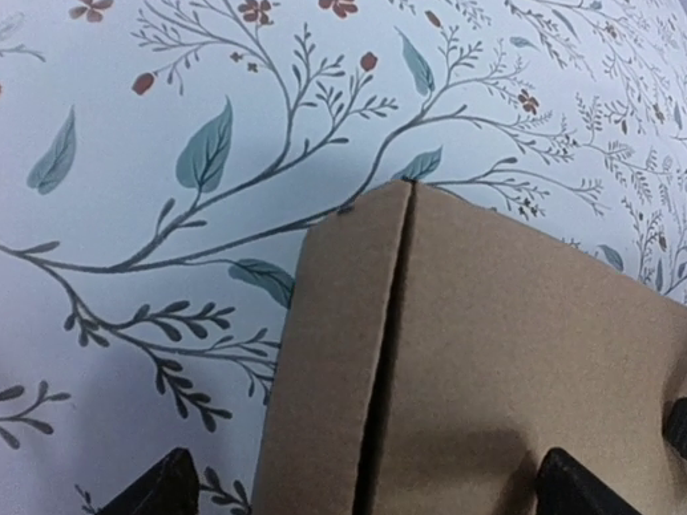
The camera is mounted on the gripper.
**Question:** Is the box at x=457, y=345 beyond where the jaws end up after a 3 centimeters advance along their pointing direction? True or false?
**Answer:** false

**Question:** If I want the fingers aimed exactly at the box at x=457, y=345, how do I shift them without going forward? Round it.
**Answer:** right 2 centimeters, then up 3 centimeters

